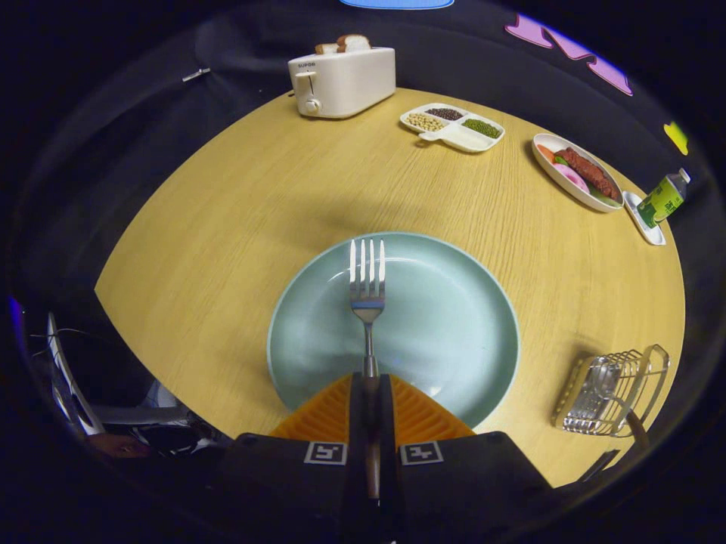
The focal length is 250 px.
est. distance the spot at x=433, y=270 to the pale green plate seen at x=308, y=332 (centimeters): 12.7
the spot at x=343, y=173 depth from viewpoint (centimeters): 29.7
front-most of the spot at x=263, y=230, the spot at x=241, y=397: spot at x=241, y=397
